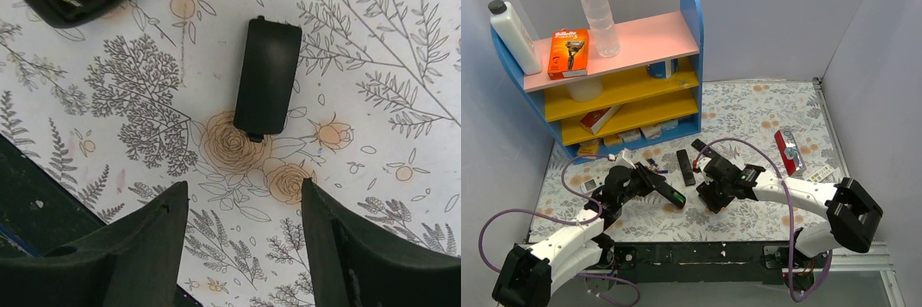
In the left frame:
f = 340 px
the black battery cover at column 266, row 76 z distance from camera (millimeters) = 170
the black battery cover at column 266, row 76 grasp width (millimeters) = 27
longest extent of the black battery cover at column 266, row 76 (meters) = 0.062
